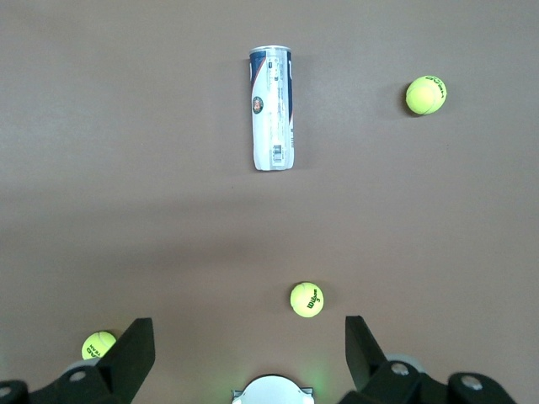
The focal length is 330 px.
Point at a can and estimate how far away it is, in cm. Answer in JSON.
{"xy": [271, 108], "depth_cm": 56.3}
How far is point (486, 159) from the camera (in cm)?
63.5
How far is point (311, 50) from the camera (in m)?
0.601
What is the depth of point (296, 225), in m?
0.672
